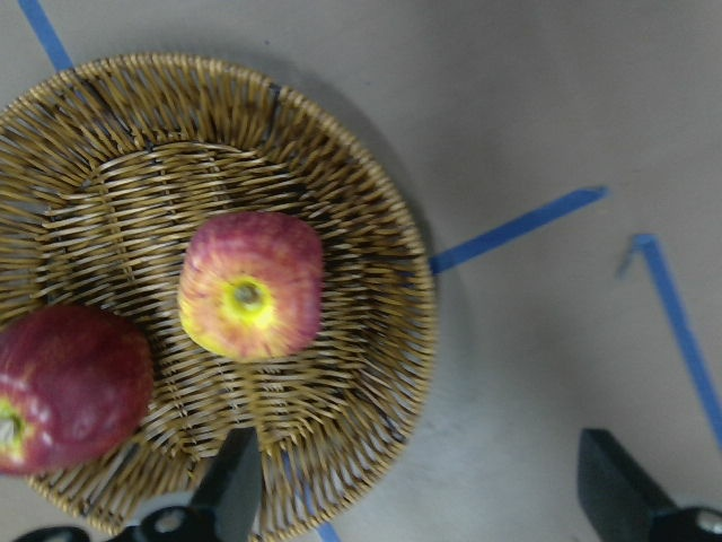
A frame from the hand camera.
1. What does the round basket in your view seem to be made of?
Woven wicker
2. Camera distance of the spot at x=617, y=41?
approx. 9.3 inches
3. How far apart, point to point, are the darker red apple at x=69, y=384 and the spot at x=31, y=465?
approx. 1.4 inches
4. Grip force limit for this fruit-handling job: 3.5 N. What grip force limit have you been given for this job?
The grip force limit for this job is 3.5 N.
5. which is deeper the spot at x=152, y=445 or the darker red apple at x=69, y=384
the spot at x=152, y=445
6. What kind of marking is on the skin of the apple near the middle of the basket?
Red and yellow streaks
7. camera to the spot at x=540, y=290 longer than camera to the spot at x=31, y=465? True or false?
true
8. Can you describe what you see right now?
I see two apples and a round wicker basket on a grey surface marked with strips of blue tape, with dark gripper fingers at the bottom edge.
